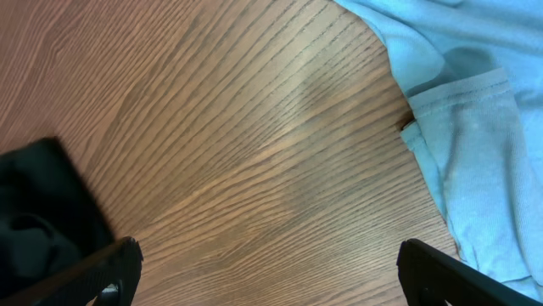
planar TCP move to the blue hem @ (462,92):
121mm to the right, 34mm up
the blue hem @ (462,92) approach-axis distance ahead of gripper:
100mm
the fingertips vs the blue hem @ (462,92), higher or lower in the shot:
lower
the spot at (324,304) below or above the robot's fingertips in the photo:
below
